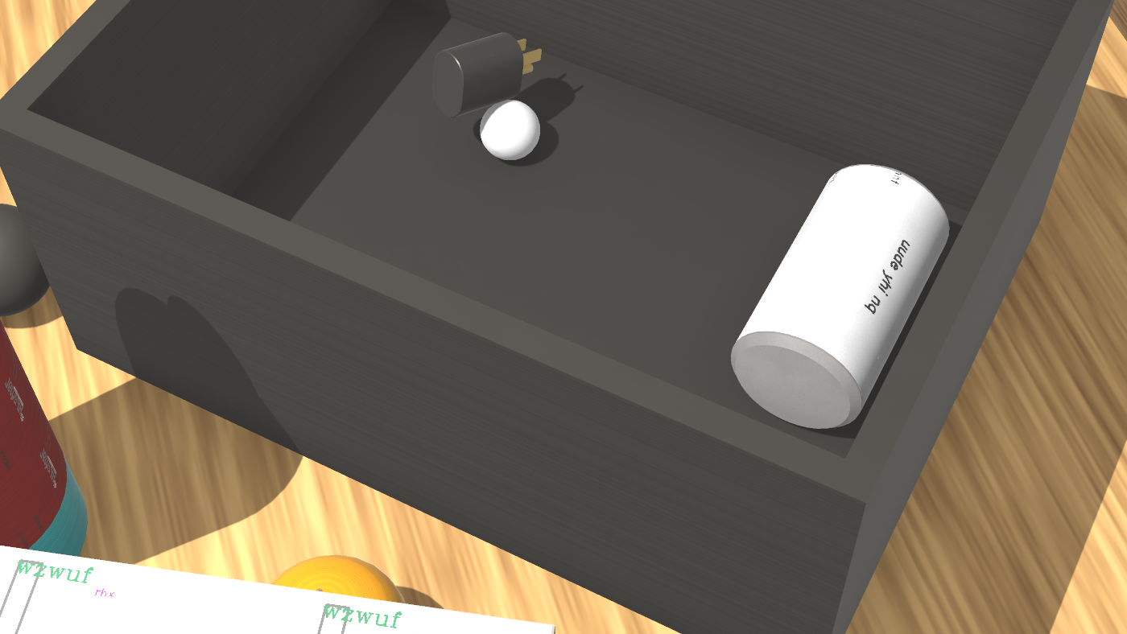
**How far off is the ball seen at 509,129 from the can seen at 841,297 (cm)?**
21.2

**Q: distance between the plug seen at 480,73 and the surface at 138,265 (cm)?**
21.9

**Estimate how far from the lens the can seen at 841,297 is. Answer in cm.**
79.6

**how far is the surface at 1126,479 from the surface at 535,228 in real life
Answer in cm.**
31.8

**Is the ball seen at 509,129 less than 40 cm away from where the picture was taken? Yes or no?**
No

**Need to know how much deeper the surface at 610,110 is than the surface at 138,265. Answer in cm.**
19.3

